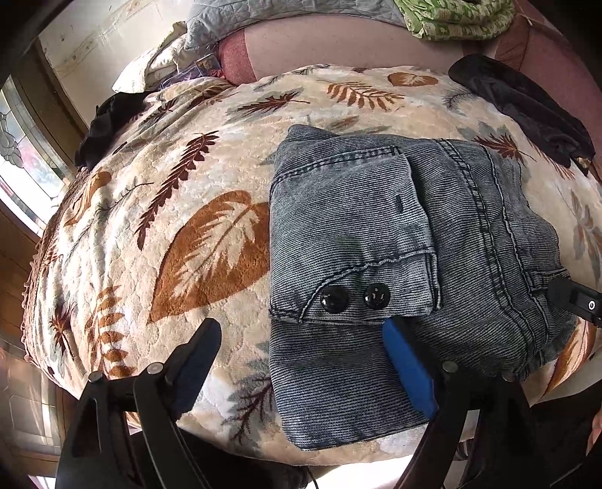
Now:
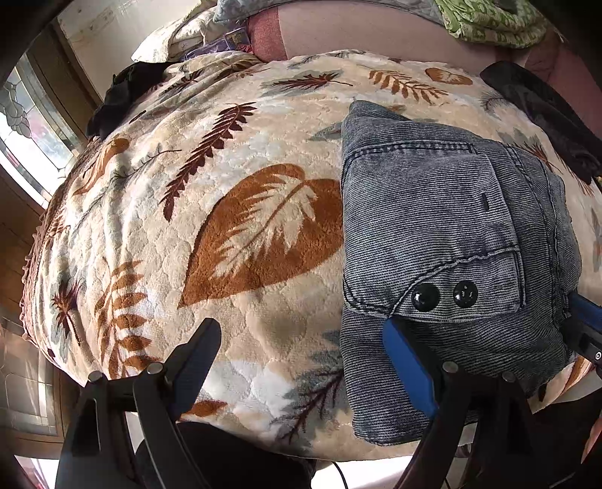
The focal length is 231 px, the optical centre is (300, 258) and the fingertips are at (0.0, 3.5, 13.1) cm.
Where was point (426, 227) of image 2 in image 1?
[334, 234]
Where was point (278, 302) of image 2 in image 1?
[220, 317]
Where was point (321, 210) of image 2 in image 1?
[261, 231]
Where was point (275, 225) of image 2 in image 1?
[221, 249]
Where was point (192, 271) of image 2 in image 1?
[157, 292]
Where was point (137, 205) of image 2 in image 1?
[116, 236]
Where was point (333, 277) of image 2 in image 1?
[265, 293]
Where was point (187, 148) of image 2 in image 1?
[158, 180]
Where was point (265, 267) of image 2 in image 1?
[211, 287]
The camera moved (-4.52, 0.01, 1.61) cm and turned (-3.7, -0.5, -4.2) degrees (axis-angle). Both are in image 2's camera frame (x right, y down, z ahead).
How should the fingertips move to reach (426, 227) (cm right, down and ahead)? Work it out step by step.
In image 1: (334, 234)
Lens distortion: too large to triangulate
Depth ≈ 10.6 cm
Right of the camera ≈ 6.5 cm
Down from the camera ≈ -1.6 cm
From the fingertips = (right, down, depth) − fingertips = (6.5, -1.6, 10.6) − (0.0, 3.5, 13.1) = (6.5, -5.1, -2.5) cm
Would the fingertips close on that exact spot? no
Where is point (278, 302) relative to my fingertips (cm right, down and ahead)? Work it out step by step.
In image 1: (220, 317)
Lens distortion: too large to triangulate
Depth ≈ 14.3 cm
Right of the camera = (x − centre x) × depth / focal length = (278 − 300) × 14.3 / 231 = -1.4 cm
Down from the camera = (y − centre y) × depth / focal length = (302 − 258) × 14.3 / 231 = 2.7 cm
From the fingertips = (right, down, depth) − fingertips = (-1.4, 2.7, 14.3) − (0.0, 3.5, 13.1) = (-1.4, -0.8, 1.2) cm
Would the fingertips close on that exact spot? maybe
